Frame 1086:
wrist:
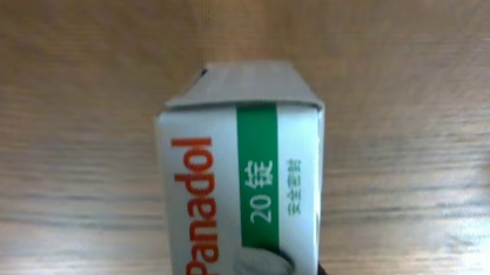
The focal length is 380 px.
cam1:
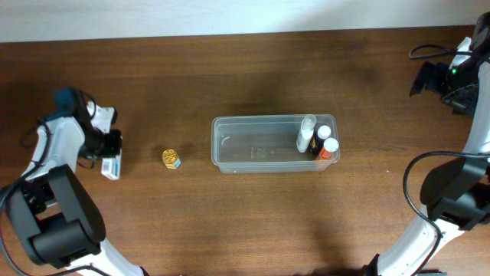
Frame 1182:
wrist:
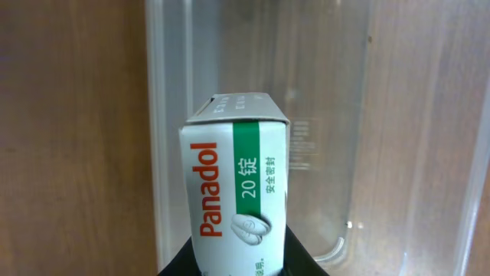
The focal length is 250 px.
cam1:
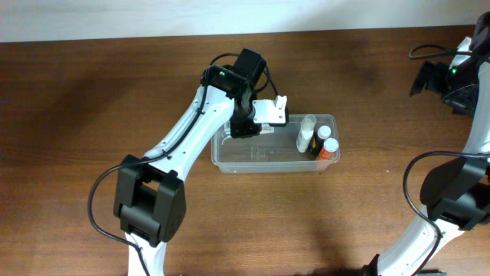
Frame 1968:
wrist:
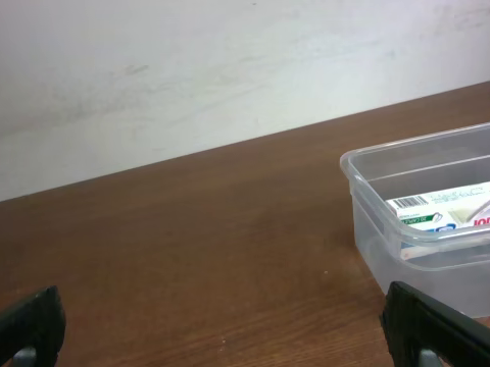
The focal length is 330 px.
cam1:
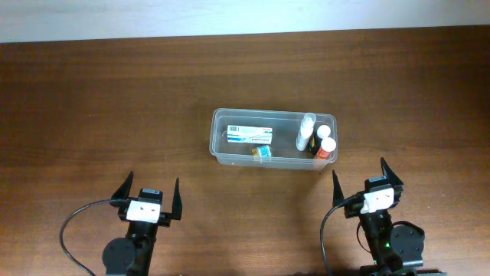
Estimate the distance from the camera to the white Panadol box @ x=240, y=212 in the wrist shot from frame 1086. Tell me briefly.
Looks like 5.7 centimetres.

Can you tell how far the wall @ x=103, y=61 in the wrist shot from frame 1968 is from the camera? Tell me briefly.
Somewhere near 52.0 centimetres.

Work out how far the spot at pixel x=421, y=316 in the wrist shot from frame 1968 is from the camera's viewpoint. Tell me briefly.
Around 7.9 centimetres.

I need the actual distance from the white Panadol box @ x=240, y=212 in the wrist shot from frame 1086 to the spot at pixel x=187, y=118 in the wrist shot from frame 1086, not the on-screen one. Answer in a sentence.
My estimate is 1.6 centimetres.

